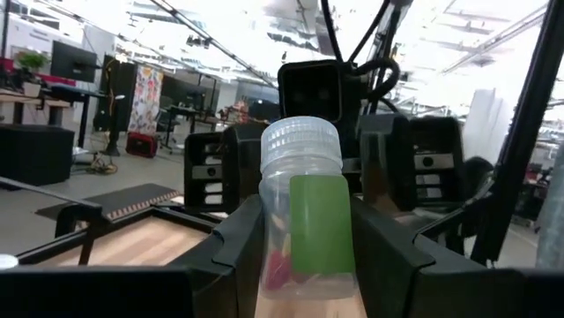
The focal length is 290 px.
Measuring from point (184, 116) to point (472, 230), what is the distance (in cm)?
523.6

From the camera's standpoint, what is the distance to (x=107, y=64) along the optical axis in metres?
3.893

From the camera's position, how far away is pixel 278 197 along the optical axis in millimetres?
97

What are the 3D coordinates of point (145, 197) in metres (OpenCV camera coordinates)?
(-1.454, 0.380, 2.997)

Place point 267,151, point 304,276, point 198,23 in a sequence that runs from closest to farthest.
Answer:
point 304,276 < point 267,151 < point 198,23

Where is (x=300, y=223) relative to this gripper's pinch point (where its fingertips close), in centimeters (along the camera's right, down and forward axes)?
(-0.5, 0.1, -1.8)

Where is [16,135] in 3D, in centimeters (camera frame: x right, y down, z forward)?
(-233.1, -22.3, 246.2)

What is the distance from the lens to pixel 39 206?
232.0cm

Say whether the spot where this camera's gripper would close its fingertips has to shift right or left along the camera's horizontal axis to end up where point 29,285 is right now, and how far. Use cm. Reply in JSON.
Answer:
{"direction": "left", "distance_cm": 4.1}

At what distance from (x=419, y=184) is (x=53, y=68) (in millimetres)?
4237

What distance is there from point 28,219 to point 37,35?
286.1 centimetres

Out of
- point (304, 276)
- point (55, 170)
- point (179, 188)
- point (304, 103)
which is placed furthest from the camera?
point (179, 188)

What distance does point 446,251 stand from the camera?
0.066m

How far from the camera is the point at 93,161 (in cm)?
352.6

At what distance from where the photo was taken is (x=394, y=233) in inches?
2.94

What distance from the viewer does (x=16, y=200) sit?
2.318 metres

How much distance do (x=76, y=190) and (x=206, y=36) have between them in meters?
3.387

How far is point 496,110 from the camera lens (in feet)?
11.192

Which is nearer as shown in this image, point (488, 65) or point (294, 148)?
point (294, 148)

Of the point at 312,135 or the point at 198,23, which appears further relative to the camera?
the point at 198,23

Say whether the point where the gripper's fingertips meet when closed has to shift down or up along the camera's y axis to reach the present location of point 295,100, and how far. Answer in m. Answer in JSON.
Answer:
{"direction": "up", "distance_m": 0.066}

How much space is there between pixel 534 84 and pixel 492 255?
0.328m

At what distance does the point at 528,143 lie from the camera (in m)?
0.524

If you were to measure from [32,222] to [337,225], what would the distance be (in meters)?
2.749

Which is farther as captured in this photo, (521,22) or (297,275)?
(521,22)

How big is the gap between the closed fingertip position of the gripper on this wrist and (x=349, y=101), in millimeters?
129

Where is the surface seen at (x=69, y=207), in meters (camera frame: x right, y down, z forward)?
(-0.424, 0.090, 0.559)
